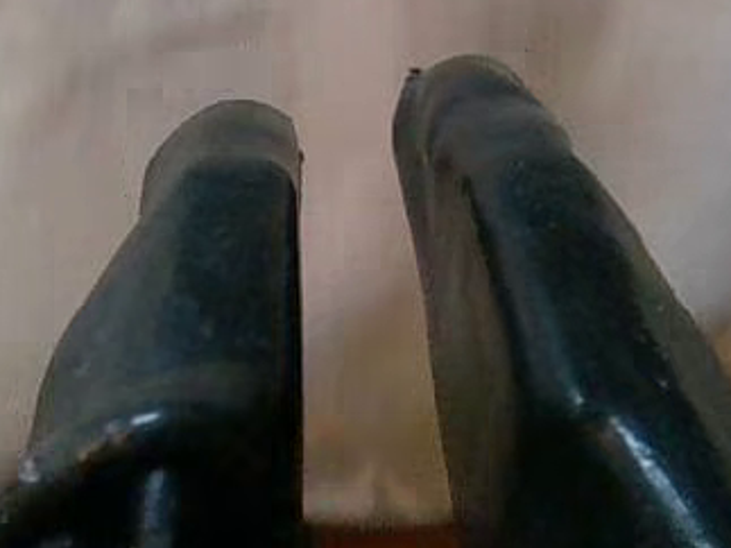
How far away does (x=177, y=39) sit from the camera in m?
0.164

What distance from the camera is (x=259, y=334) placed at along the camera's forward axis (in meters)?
0.061

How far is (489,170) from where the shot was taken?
71 mm

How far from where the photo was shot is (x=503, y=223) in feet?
0.218

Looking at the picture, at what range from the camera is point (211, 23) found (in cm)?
16.4

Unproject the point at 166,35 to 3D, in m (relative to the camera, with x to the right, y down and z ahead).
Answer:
(-0.037, -0.044, 0.164)

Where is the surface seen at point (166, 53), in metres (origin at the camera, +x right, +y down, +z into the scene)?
(-0.037, -0.041, 0.164)

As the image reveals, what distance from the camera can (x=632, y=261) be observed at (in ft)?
0.211

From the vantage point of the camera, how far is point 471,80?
0.280 feet

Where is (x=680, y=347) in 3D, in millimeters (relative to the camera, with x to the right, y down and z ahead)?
(21, 5, 62)

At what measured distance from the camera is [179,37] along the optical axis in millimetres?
164

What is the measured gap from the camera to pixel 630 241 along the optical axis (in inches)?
2.61
